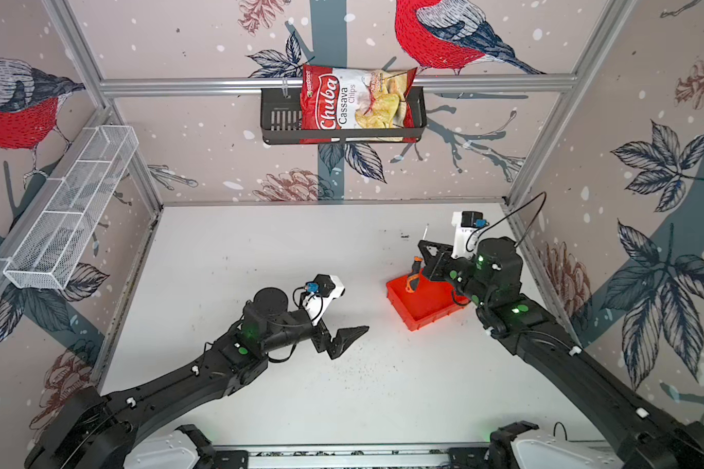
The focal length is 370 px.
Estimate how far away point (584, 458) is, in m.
0.521
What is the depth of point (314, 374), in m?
0.878
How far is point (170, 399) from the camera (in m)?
0.489
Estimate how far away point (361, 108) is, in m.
0.895
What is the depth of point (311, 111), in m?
0.901
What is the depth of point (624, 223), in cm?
81.5
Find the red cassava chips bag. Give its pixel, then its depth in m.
(352, 102), 0.890 m
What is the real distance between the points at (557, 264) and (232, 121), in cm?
99.3
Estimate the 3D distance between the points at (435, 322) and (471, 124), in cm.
56.7
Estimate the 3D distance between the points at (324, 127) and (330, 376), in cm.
59.2
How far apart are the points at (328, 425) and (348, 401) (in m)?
0.067
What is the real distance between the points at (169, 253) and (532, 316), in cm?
94.8
